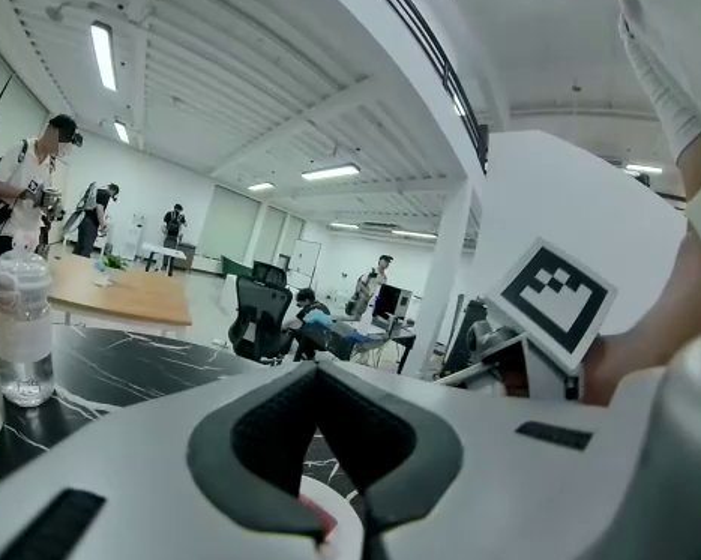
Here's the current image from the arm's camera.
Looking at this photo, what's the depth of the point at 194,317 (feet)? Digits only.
9.4
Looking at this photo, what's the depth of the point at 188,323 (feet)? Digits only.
3.5
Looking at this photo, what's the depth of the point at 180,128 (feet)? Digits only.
9.3
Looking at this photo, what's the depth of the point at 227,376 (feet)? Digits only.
1.3
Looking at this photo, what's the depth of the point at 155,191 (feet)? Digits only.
12.9
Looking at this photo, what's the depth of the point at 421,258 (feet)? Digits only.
18.3
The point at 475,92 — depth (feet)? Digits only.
11.9
